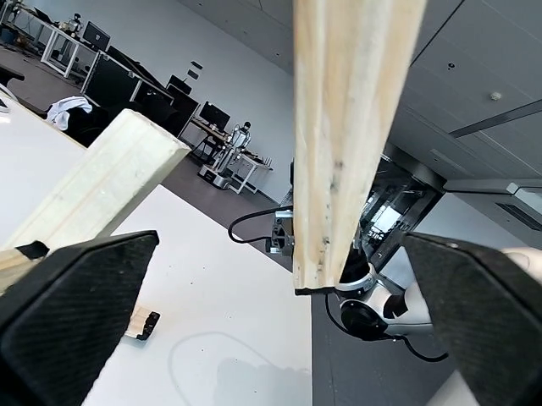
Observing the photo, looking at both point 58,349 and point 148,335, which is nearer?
point 58,349

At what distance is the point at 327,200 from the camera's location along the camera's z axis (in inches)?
5.03

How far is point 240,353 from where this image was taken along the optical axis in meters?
0.371

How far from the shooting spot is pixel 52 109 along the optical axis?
4.295 feet

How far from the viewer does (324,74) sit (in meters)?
0.096

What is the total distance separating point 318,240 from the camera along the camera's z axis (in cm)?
15.4

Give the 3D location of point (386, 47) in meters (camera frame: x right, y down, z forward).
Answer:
(0.034, -0.054, 0.080)

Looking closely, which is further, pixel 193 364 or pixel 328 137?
pixel 193 364

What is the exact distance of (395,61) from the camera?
3.33 inches

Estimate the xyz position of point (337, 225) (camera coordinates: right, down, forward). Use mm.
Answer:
(34, 2, 143)

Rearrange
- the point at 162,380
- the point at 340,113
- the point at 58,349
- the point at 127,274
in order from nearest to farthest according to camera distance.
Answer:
1. the point at 58,349
2. the point at 127,274
3. the point at 340,113
4. the point at 162,380

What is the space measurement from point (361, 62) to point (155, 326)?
1.186ft

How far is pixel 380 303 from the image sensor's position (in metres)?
0.379

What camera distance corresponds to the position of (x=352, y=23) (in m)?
0.075

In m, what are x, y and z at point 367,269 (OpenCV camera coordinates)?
(0.137, 0.073, 0.389)

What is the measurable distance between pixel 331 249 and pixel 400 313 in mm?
269

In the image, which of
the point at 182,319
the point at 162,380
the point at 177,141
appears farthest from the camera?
the point at 182,319

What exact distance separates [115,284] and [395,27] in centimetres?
11.0

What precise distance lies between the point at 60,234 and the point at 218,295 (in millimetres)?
334

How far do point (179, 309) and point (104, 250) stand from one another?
0.349 metres

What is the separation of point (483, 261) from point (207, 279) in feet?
1.539

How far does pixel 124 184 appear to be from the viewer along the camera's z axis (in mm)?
152

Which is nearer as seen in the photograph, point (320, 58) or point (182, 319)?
point (320, 58)
